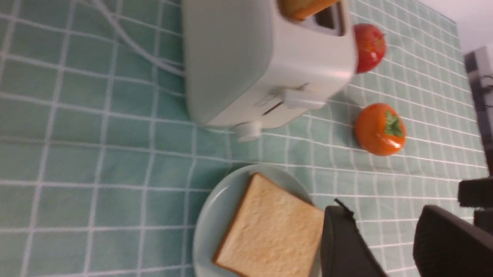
Where would you grab the orange persimmon, its right or left side, to pull it out toward the nearest side edge of the image?
Right
Measuring x from the photo's centre, increasing to the left, is the orange persimmon's horizontal error positive or negative?
Negative
